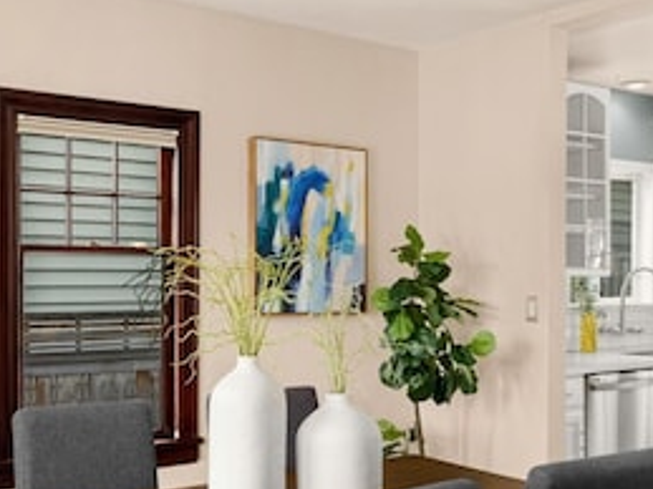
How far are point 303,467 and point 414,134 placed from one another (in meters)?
2.93

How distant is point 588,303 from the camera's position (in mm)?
5609

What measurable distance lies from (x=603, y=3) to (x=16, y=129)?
2.40m

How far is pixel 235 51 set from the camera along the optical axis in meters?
4.11

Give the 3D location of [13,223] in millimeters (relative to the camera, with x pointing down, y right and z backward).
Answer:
(-79, -1183, -3459)

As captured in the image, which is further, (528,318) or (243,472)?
(528,318)

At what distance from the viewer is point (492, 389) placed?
4.34 metres

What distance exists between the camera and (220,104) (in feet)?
13.3

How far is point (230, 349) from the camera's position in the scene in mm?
3999

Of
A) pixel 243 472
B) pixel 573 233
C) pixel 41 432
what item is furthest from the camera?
pixel 573 233

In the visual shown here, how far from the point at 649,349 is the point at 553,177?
2355 mm

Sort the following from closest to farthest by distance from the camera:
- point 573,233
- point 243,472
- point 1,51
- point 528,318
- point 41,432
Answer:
1. point 243,472
2. point 41,432
3. point 1,51
4. point 528,318
5. point 573,233

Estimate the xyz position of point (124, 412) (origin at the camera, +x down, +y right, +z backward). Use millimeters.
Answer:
(475, -571, -2571)

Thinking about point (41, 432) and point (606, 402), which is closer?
point (41, 432)

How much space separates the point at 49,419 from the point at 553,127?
2607 mm

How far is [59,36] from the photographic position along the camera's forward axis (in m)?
3.60

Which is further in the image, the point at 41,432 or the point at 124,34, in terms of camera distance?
the point at 124,34

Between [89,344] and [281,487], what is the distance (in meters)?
2.64

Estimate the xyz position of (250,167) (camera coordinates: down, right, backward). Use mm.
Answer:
(-338, -339, -4113)

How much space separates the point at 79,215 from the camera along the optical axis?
4.22m

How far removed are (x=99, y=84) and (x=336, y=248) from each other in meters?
1.35

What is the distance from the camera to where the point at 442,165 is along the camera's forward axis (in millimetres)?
4629

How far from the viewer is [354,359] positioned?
443cm
